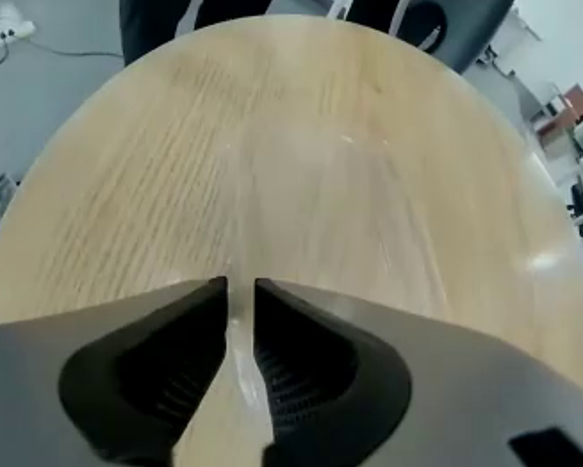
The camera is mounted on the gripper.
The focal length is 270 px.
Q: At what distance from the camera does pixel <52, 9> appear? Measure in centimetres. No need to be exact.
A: about 70 cm
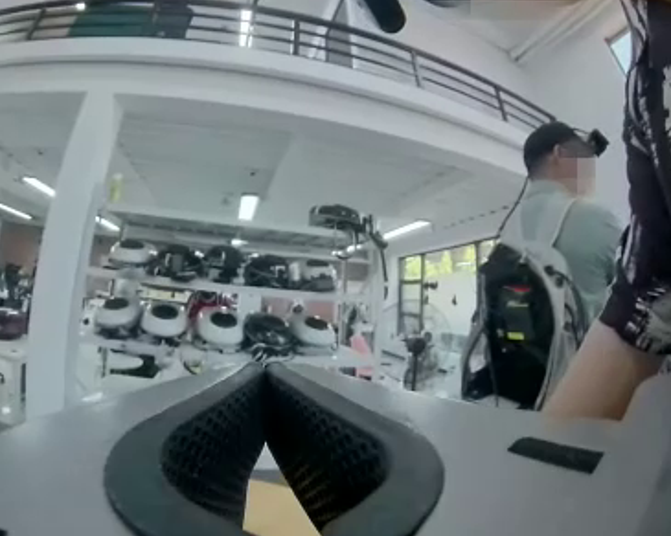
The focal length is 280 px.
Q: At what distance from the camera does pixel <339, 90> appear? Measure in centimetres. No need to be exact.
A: about 182 cm
